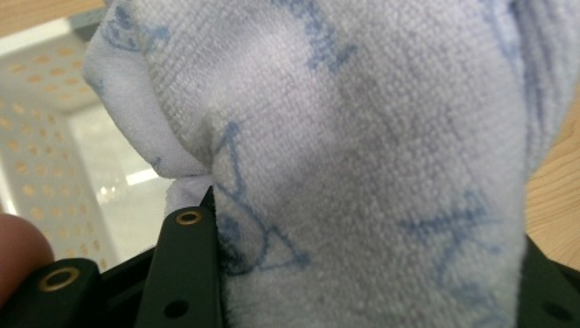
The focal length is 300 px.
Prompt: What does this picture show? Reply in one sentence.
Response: A pale cloth with blue markings is held up close between dark gripper jaws, with a white perforated basket behind it on a wooden surface.

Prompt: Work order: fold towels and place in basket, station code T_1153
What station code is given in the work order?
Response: The station code is T_1153.

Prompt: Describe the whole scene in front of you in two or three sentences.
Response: A soft, textured, pale bluish-grey cloth with blue line patterns fills most of the view, between the dark jaws of your gripper. Behind it on the left is a white plastic basket with small holes in its sides, resting on a light wooden surface. What looks like a fingertip shows at the left edge.

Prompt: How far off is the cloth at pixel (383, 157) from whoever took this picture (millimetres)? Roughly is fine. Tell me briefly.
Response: The range from the camera to the cloth at pixel (383, 157) is 60 mm.

